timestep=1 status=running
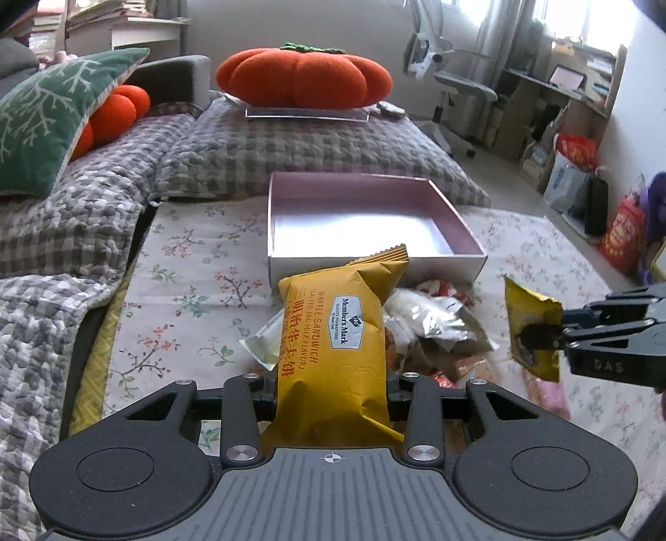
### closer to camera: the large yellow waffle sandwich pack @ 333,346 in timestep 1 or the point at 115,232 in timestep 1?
The large yellow waffle sandwich pack @ 333,346 in timestep 1.

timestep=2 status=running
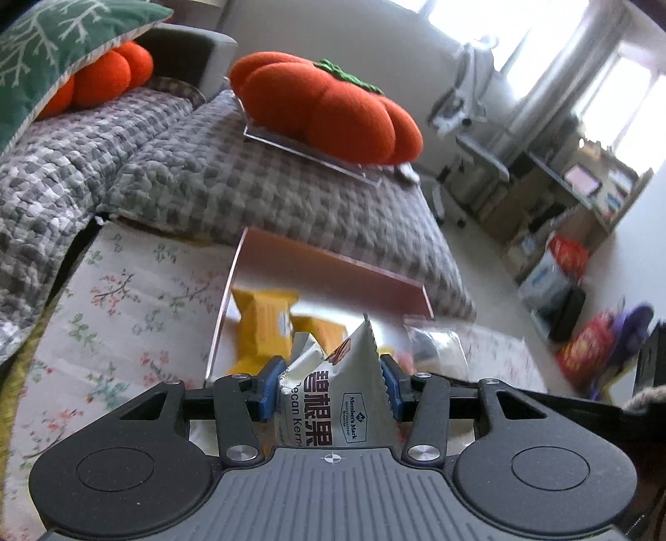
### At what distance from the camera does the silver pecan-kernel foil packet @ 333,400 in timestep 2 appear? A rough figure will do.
0.11 metres.

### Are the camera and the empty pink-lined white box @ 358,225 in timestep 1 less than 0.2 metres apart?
No.

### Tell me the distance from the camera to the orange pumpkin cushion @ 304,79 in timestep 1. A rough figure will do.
0.46 metres.

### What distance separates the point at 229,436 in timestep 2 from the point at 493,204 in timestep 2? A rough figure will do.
2.51 metres.

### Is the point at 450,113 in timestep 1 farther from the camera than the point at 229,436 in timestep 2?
Yes.

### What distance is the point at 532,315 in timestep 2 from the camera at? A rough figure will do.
1.55 metres.

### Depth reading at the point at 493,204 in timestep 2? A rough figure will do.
2.13 metres.

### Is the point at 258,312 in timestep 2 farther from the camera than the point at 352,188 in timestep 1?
No.

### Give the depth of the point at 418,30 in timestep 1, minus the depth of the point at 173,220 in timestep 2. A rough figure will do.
1.00 metres.

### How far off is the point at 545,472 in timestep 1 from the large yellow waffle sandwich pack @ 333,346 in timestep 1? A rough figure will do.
0.08 metres.

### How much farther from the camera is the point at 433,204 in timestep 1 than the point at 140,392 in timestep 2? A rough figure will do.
0.25 metres.

